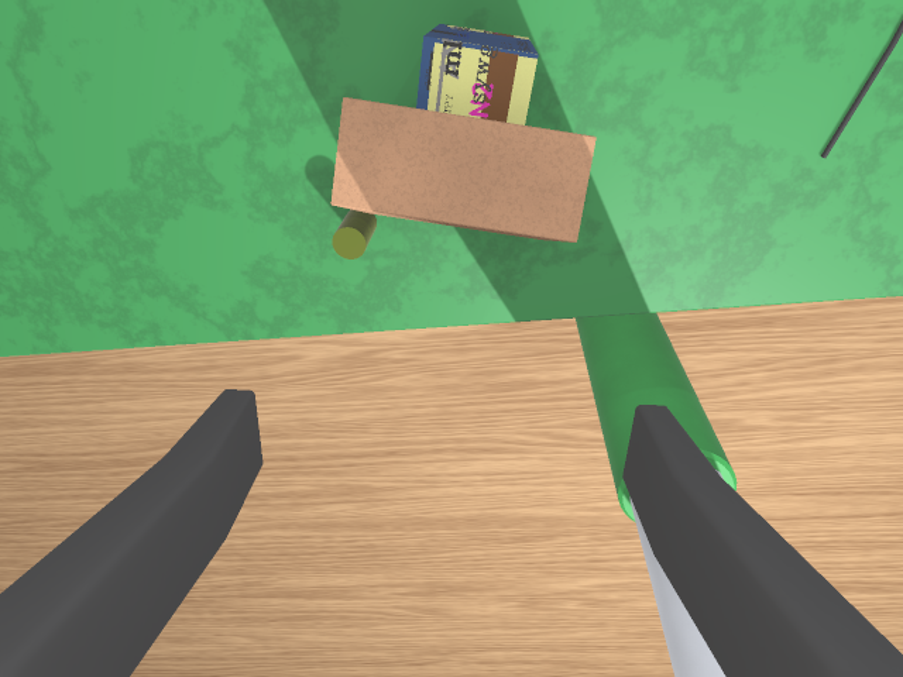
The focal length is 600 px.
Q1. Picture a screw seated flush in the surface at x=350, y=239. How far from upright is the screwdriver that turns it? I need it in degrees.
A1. 0 deg

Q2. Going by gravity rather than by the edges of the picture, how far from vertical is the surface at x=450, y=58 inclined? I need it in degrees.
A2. 90 deg

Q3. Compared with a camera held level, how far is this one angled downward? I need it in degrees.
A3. 59 deg

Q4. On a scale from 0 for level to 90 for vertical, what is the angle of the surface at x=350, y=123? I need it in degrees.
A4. 21 deg

